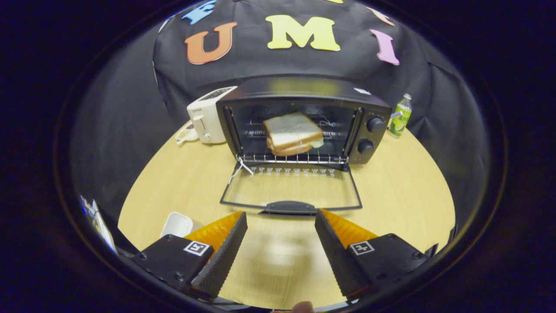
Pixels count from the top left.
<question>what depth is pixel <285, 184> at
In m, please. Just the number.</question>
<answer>0.297</answer>
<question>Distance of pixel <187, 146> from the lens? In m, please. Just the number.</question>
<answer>0.423</answer>
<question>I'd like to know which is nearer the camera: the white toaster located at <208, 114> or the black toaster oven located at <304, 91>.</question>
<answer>black toaster oven</answer>
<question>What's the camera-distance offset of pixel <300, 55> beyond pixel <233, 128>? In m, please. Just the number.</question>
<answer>0.225</answer>
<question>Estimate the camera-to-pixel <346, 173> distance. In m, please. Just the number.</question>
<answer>0.304</answer>
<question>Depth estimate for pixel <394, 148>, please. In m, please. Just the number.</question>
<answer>0.362</answer>
